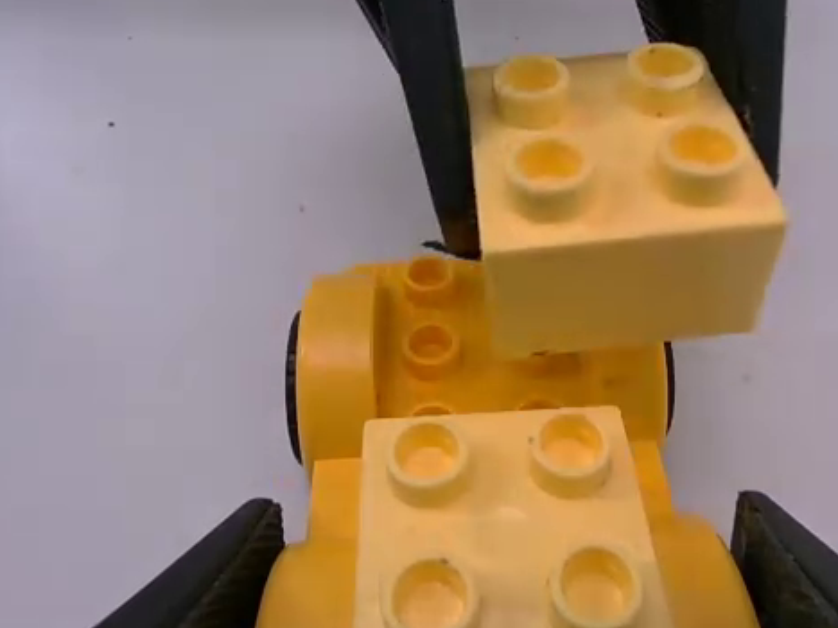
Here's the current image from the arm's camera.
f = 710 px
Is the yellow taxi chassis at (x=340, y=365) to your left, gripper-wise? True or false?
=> True
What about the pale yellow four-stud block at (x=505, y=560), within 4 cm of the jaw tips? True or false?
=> True
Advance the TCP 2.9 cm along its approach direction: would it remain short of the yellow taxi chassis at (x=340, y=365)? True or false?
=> False
